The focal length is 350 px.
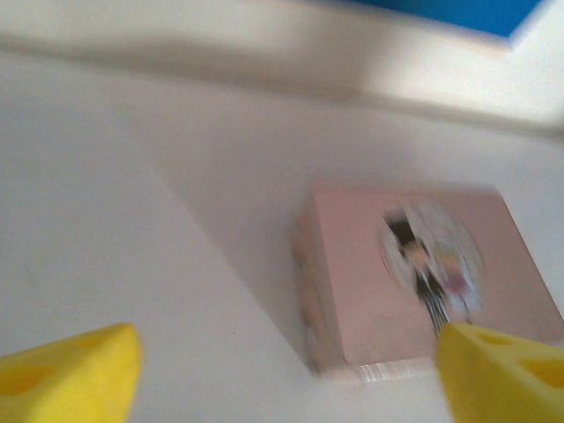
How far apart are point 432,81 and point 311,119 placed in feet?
0.699

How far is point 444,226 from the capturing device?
1.200 ft

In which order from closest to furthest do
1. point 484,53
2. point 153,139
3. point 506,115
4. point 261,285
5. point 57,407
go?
point 57,407 → point 261,285 → point 153,139 → point 484,53 → point 506,115

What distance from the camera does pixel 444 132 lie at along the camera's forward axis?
0.587m

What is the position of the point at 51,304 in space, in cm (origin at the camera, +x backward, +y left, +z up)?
(-32.3, 21.5, -8.7)

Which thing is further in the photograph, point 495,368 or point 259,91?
point 259,91

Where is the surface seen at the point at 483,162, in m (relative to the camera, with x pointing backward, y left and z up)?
(-0.571, -0.330, 0.080)

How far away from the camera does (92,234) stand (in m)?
0.365

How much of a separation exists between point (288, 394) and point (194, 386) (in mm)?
89

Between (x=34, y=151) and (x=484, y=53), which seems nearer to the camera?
(x=34, y=151)

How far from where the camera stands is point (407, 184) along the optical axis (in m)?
0.505

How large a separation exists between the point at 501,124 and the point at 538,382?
0.704 meters

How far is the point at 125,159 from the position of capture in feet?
1.375

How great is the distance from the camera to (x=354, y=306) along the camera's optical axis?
0.299m

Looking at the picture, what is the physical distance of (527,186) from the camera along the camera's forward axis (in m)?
0.566

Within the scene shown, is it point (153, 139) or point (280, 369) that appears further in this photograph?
point (153, 139)

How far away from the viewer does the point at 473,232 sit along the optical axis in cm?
37.0

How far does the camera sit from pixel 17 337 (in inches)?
11.98

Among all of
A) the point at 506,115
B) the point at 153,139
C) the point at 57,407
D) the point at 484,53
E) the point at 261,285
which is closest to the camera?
the point at 57,407

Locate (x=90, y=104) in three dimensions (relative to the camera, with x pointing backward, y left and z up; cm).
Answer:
(-44.8, 24.7, 13.7)

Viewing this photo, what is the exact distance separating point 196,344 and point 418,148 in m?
0.429

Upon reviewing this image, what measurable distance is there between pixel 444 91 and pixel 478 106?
0.081m

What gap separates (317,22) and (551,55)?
37.1 centimetres
